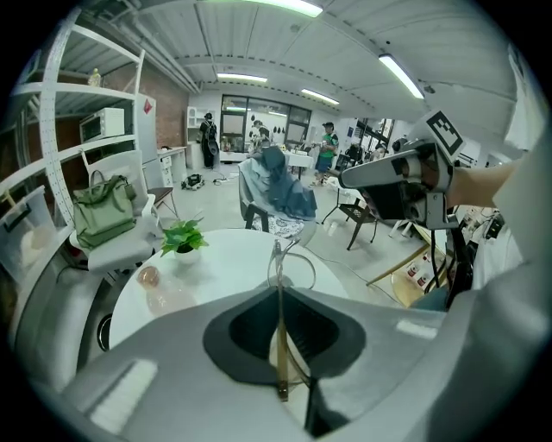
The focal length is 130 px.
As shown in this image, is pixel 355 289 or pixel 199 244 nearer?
pixel 199 244

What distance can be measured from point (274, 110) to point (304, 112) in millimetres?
1094

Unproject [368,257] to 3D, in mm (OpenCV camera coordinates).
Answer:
(1040, 407, 1288)

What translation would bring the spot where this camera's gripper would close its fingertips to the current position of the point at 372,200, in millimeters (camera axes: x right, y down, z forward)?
(134, -86, 60)

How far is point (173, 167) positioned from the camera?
2.149 m

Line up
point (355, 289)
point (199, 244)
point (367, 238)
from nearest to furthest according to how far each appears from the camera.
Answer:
point (199, 244) < point (355, 289) < point (367, 238)

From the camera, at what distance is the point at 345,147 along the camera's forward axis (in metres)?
4.903

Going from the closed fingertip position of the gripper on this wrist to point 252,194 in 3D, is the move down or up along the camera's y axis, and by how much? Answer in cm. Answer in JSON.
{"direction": "up", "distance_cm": 22.6}

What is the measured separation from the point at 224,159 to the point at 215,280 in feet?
15.492

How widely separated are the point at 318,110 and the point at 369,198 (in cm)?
573.9

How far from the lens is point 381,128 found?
4.510m

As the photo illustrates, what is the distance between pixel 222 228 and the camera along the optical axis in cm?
138.0

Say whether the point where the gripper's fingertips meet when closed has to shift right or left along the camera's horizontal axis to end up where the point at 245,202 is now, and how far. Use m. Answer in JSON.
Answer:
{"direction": "left", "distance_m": 0.166}

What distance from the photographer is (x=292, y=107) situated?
373.7 centimetres

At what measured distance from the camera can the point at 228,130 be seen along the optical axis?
3791 millimetres

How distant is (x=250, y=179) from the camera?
77.4cm

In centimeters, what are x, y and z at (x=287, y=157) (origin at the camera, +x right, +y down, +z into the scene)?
(6.3, -41.0, 77.4)

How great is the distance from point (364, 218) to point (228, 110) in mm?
4981

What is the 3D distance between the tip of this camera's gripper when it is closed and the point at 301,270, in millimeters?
198

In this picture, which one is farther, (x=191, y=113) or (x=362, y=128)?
(x=362, y=128)

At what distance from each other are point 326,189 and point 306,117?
3167 mm

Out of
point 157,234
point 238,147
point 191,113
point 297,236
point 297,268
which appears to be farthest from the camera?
point 238,147

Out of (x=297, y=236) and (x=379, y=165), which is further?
(x=297, y=236)

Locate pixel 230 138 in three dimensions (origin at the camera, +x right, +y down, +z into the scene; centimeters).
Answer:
(-162.9, -290.9, 393.7)

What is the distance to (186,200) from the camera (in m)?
1.757

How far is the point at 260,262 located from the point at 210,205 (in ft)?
5.786

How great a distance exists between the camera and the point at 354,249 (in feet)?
4.503
